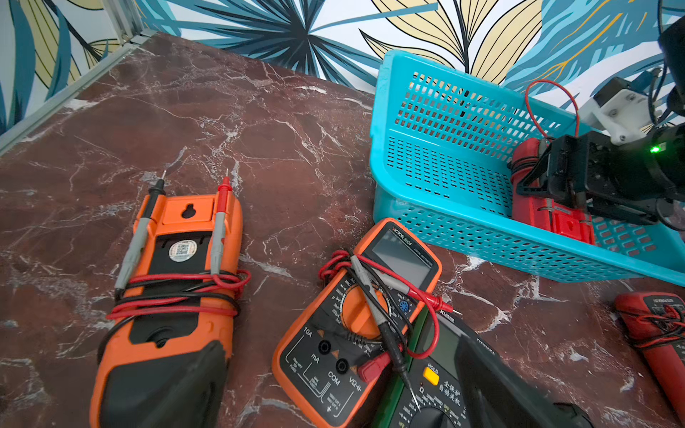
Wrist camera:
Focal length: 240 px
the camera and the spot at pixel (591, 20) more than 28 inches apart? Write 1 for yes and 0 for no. 0
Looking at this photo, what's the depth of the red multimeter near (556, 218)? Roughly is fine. 11 inches
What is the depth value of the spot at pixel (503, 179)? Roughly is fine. 16 inches
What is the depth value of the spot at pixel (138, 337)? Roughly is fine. 6 inches
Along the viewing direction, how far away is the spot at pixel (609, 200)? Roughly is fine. 10 inches
